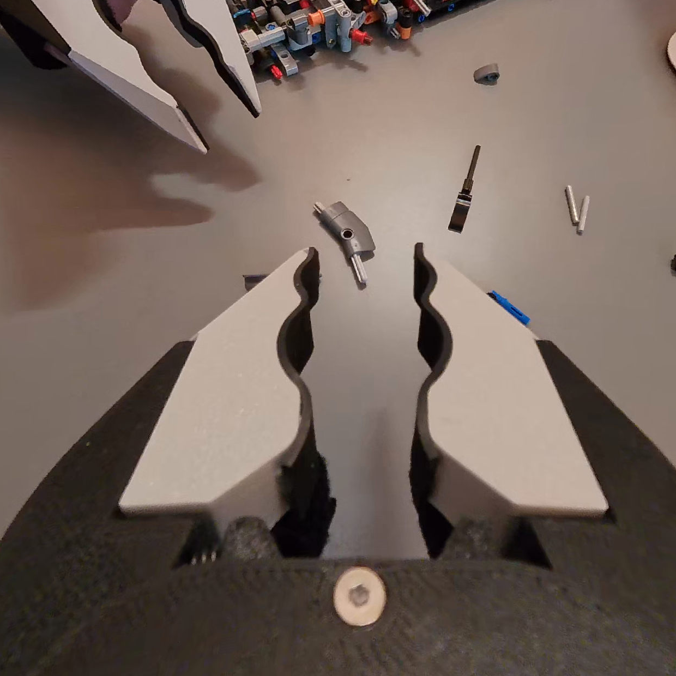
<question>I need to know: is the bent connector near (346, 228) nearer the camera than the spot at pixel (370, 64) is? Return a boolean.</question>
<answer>True</answer>
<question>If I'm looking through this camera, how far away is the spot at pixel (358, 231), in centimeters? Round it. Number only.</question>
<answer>23</answer>
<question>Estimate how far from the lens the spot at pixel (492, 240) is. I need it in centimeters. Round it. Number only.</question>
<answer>23</answer>
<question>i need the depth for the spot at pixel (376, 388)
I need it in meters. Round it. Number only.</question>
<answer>0.22</answer>
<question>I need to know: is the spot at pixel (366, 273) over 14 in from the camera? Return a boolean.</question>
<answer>False</answer>
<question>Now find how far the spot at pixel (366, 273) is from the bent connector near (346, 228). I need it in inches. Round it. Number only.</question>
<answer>1</answer>
